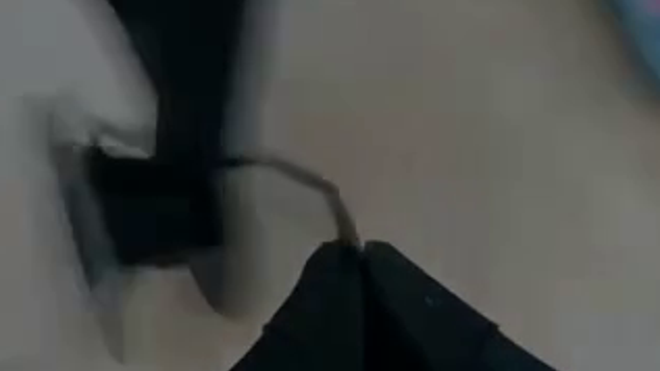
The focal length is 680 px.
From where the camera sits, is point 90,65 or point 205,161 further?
point 90,65

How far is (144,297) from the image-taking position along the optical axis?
23.2 cm

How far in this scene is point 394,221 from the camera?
242mm

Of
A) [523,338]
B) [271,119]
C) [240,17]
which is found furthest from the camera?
[271,119]

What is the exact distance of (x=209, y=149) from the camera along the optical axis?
0.146 metres

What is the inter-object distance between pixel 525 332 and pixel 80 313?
0.495 feet

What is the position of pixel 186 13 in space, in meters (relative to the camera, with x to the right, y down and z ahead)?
(-0.028, -0.034, 0.130)

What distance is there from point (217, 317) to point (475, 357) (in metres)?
0.171

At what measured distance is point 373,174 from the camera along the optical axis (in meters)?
0.248

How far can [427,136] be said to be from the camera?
0.253m

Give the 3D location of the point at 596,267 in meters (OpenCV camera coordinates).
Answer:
(0.091, 0.028, 0.238)

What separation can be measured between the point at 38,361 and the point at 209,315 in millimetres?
59

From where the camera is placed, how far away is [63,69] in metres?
0.259

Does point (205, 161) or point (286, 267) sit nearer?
point (205, 161)

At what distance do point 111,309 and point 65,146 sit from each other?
0.065 metres

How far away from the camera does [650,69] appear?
0.249 m

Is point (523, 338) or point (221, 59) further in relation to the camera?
point (523, 338)

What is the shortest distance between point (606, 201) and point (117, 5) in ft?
0.616

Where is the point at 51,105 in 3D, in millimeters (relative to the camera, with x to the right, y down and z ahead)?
(-108, -31, 254)

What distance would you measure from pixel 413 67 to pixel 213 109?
136mm

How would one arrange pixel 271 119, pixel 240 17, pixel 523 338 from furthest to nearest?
pixel 271 119 > pixel 523 338 > pixel 240 17

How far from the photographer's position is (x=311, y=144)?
9.88 inches

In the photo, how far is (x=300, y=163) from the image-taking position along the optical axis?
0.248 m
